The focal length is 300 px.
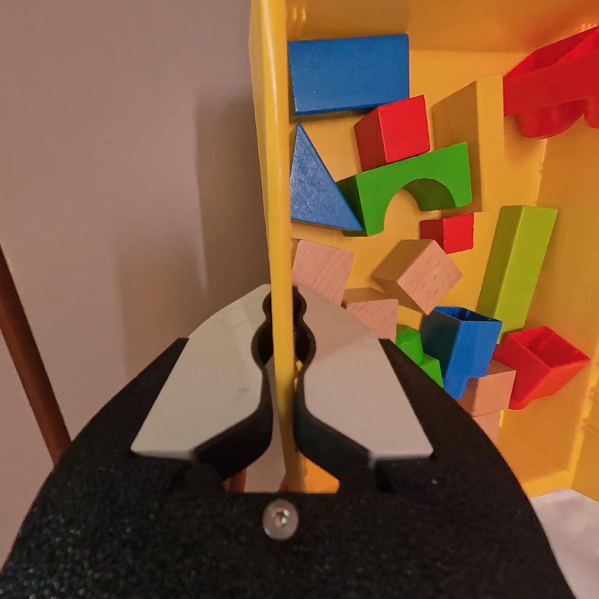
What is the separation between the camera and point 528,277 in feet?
0.67

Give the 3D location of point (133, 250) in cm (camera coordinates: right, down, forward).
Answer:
(-11.1, -3.1, 19.3)

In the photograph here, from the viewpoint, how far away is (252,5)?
0.292 feet

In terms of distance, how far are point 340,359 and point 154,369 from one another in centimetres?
5.2

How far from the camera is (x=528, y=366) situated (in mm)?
201

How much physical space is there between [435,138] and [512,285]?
0.10 m

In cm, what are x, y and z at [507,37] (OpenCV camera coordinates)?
(10.6, -13.4, 16.9)

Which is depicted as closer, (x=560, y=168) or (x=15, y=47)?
(x=15, y=47)

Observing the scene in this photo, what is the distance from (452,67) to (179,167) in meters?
0.16

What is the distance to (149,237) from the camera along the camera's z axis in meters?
0.19

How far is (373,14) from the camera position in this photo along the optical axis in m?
0.14

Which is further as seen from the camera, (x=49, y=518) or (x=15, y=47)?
(x=15, y=47)

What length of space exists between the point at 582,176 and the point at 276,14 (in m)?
0.21

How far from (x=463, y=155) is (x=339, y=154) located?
2.38 inches

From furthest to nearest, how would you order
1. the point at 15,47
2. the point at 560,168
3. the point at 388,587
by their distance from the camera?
the point at 560,168 > the point at 15,47 > the point at 388,587

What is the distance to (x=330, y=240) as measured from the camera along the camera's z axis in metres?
0.17

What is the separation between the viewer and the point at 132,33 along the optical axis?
167 millimetres

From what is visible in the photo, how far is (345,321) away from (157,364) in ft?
0.20

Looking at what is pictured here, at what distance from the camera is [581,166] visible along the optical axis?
0.19 m

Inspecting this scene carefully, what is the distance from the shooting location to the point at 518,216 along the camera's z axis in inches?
7.55

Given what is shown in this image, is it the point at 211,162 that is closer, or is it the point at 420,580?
the point at 420,580

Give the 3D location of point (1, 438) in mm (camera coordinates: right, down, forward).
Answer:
(-207, 97, 191)

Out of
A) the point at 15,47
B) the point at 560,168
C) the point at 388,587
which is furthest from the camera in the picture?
the point at 560,168
